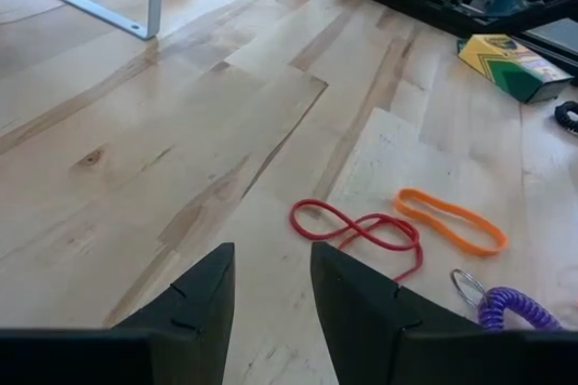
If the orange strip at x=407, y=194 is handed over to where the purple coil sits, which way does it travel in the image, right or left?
right
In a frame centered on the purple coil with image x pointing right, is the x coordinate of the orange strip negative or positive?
negative
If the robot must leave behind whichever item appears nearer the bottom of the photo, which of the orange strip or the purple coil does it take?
the orange strip
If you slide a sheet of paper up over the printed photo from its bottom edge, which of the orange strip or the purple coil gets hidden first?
the purple coil
